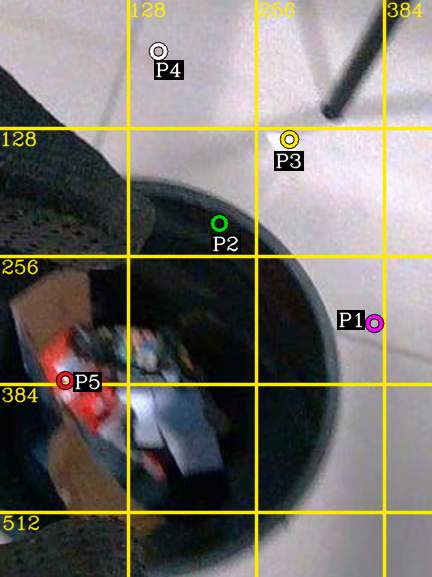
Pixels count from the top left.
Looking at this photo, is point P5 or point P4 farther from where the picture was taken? point P4
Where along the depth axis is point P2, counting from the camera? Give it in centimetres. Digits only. 42.5
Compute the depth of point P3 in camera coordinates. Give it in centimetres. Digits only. 76.4
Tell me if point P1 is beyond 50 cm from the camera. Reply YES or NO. YES.
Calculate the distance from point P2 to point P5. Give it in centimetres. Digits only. 19.7
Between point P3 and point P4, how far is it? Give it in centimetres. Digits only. 19.2
